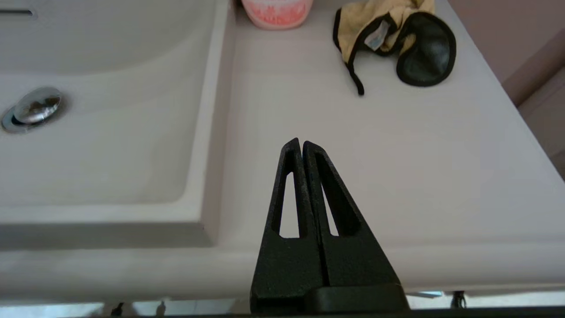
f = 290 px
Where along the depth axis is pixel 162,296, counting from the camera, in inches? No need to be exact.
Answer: Estimated at 10 inches.
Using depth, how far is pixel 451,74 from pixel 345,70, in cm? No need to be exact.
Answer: About 15 centimetres, straight-line.
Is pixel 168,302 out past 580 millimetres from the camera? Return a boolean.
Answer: false
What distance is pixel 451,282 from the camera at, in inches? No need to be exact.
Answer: 10 inches or so.
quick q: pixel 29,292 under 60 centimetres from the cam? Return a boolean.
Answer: true
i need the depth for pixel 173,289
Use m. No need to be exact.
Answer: Pixel 173,289 sits about 0.25 metres away.
